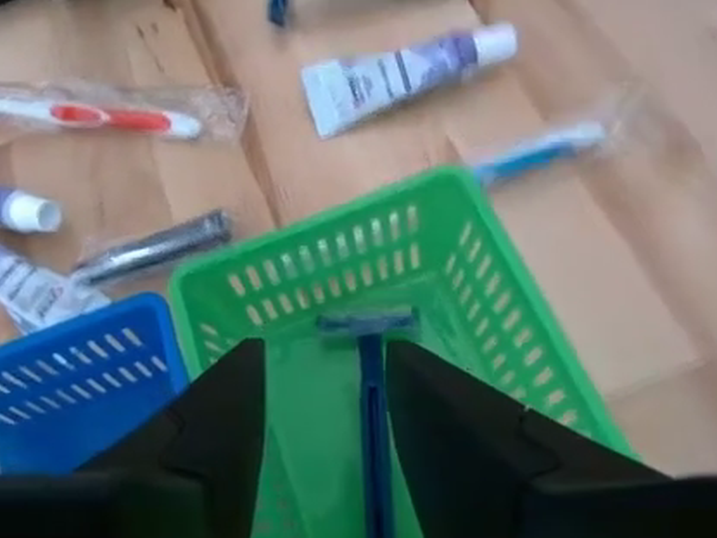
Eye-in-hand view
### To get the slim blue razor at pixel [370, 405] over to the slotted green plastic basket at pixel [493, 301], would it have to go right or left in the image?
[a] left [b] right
[b] right

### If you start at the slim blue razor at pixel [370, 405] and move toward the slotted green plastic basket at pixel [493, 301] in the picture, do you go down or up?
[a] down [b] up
[b] up

